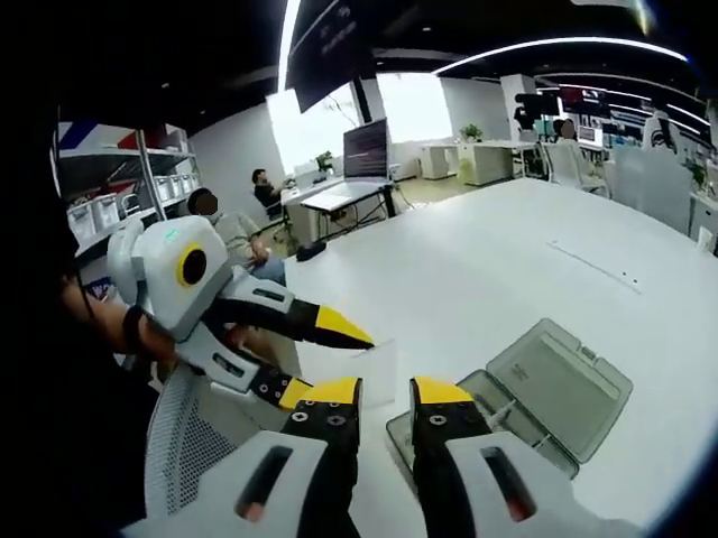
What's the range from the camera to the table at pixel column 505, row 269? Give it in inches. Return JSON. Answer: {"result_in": 16.9}
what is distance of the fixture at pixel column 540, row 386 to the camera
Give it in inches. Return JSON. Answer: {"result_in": 7.5}
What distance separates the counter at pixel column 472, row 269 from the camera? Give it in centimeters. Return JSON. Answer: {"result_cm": 45.6}
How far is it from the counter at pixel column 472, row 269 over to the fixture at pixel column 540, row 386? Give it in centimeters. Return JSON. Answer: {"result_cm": 29.5}
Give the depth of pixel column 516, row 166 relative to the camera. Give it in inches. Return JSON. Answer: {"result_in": 151.6}
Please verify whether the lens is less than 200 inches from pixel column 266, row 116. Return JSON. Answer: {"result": true}
